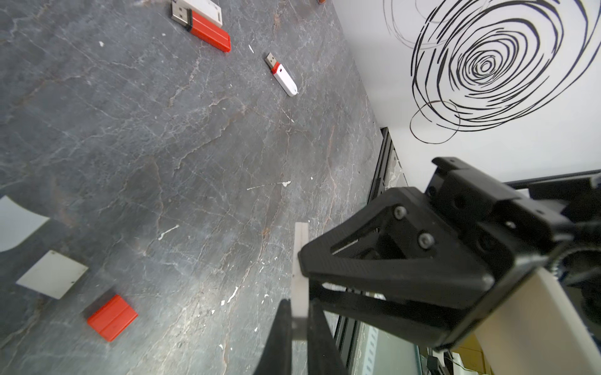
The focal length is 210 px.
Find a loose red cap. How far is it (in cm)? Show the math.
Location: (112, 317)
Opposite edges: (101, 307), (123, 329)
Span in the image = sqrt((123 - 101)**2 + (329 - 307)**2) = 31 px
Actual span ~ 1.7 cm
Depth = focal length * actual span / span in the image = 210 * 1.7 / 31 = 11.5 cm
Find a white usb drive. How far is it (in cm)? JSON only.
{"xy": [300, 289], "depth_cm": 9.4}
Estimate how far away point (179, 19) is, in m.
0.176
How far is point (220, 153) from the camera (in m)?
0.192
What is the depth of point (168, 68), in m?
0.167
